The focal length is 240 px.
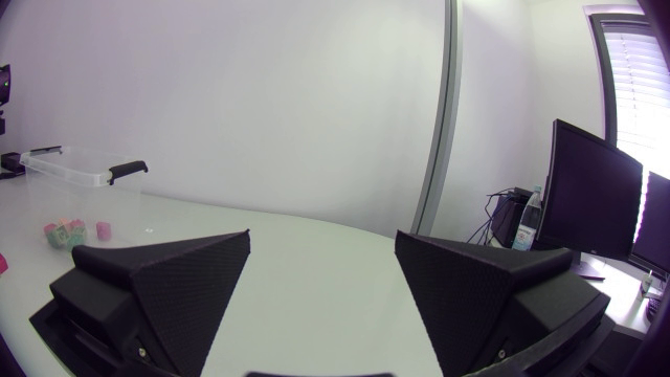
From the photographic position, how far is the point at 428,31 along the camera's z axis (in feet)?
2.806

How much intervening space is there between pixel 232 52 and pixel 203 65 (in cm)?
10.7

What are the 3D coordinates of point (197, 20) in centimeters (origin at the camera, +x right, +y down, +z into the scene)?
(-44.8, -54.5, 61.0)

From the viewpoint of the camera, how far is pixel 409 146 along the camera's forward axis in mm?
924

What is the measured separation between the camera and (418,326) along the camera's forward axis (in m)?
0.326

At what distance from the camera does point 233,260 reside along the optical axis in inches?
3.25

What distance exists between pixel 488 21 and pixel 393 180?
1215mm

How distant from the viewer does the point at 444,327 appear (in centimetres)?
5.9

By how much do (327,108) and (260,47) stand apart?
12.52 inches

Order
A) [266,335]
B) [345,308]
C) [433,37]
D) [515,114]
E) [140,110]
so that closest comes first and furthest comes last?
[266,335]
[345,308]
[140,110]
[433,37]
[515,114]

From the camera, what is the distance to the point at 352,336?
29.6 centimetres

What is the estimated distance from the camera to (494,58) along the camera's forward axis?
102.1 cm

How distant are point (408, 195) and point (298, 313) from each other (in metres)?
0.759

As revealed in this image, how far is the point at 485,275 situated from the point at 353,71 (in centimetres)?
86.0

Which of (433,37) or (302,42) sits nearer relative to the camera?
(302,42)

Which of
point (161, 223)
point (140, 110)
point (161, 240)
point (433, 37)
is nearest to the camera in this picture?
point (161, 240)

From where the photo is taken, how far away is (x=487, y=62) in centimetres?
100.6

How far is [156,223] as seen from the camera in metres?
0.489

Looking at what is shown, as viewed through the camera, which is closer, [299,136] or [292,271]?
[292,271]

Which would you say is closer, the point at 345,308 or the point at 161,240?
the point at 345,308

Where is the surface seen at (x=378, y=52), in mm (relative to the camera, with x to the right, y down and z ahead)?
(203, -475, 814)

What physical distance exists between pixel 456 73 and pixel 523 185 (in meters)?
1.325

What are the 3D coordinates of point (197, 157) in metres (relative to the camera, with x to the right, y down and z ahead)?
(-0.423, -0.062, 0.706)
